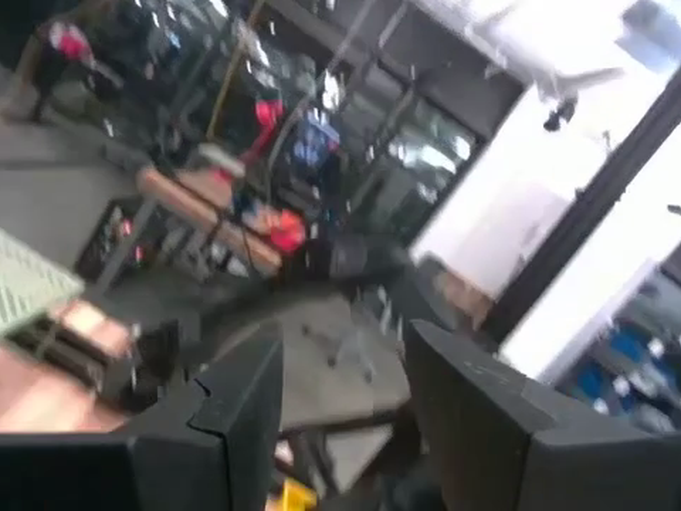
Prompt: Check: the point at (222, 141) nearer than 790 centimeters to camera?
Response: yes

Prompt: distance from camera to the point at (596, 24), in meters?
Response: Around 3.435 meters.

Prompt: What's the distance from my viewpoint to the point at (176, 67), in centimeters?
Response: Roughly 423.7 centimeters from the viewpoint.

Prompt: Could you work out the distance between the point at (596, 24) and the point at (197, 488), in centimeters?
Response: Roughly 421.3 centimeters.

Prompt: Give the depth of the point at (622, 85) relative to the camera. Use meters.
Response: I'd estimate 3.816 meters.

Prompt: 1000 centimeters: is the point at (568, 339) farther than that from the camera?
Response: no

